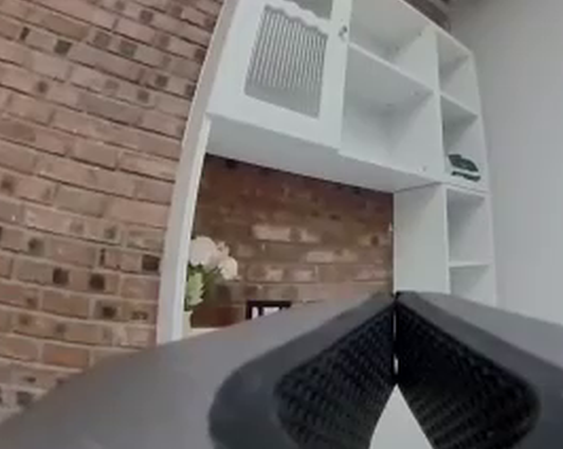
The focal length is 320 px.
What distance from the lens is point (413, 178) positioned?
3.124 ft

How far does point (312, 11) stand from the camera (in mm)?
737

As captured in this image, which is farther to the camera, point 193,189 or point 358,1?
point 358,1

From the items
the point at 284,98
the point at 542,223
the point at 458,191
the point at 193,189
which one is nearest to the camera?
the point at 193,189

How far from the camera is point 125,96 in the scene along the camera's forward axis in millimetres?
879

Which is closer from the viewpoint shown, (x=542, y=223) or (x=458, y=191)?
(x=458, y=191)

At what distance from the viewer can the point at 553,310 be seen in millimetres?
1063

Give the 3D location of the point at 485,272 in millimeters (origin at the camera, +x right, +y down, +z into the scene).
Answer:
(740, 222, 1067)

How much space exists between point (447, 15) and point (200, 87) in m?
1.811

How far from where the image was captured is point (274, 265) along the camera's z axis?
1.053 meters

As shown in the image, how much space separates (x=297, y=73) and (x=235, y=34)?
0.568ft

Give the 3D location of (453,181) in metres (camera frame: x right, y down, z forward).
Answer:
(0.584, -0.128, 0.986)

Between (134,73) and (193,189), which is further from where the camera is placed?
(134,73)

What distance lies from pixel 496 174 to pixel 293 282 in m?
1.092

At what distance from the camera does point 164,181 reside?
92.7 cm

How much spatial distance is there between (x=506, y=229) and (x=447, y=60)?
34.31 inches

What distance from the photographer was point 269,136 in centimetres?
72.3

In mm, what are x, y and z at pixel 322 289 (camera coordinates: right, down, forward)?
(133, 221, 1121)

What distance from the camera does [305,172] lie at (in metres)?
1.005

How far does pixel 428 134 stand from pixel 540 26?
1036mm

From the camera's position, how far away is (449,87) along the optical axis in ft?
4.060

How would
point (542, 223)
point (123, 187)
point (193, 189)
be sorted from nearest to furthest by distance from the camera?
1. point (193, 189)
2. point (123, 187)
3. point (542, 223)

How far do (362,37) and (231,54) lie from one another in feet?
2.498
